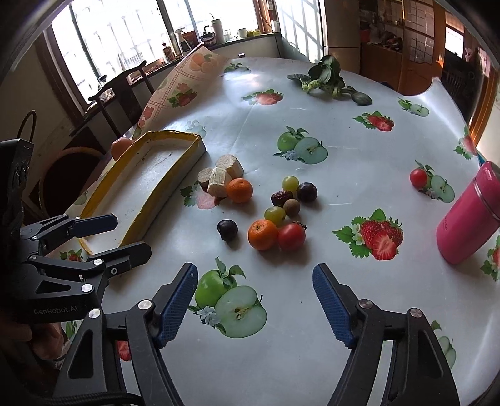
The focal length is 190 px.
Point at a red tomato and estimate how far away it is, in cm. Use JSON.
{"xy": [292, 234], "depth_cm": 20.5}
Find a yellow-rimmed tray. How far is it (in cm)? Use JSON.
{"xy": [144, 176], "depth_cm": 36.1}
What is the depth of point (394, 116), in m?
0.306
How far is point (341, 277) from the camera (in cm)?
18.7
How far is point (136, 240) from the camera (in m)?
0.257
